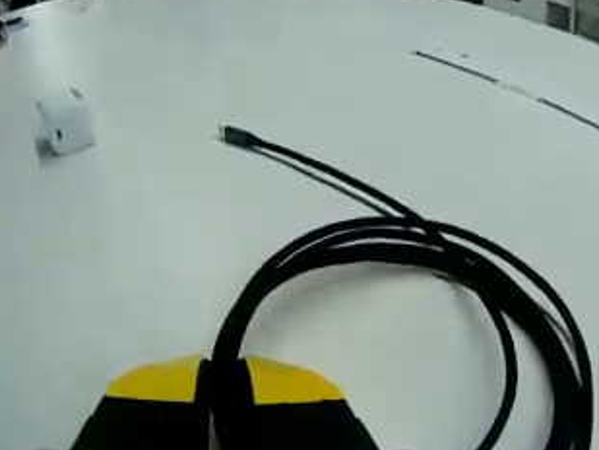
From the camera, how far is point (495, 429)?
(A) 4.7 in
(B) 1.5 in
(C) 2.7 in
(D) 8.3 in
A
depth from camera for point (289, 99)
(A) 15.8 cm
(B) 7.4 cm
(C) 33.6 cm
C
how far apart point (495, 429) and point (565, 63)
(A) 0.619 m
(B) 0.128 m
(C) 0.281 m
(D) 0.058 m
A
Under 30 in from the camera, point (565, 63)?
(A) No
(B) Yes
B
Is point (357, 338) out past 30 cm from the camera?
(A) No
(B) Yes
A
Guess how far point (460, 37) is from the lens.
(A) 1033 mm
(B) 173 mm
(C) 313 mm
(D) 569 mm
D
